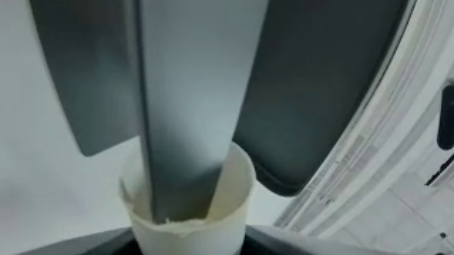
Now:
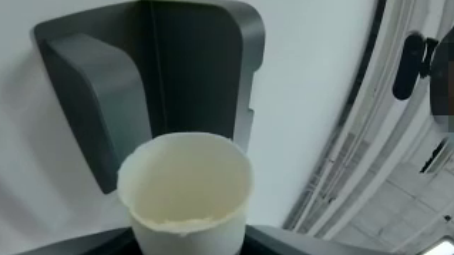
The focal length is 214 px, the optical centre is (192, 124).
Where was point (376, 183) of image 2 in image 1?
[378, 190]
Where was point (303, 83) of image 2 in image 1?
hidden
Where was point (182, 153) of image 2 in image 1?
moved
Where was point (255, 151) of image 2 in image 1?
hidden
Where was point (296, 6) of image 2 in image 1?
out of view
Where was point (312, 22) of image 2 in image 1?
out of view
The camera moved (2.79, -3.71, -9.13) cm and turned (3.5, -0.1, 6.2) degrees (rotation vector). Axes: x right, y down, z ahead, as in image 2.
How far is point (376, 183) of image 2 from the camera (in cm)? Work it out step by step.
In image 1: (378, 190)
Lens distortion: too large to triangulate
Depth ≈ 142.0 cm
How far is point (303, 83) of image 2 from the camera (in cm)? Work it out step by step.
In image 1: hidden, so can't triangulate
Depth ≈ 51.4 cm
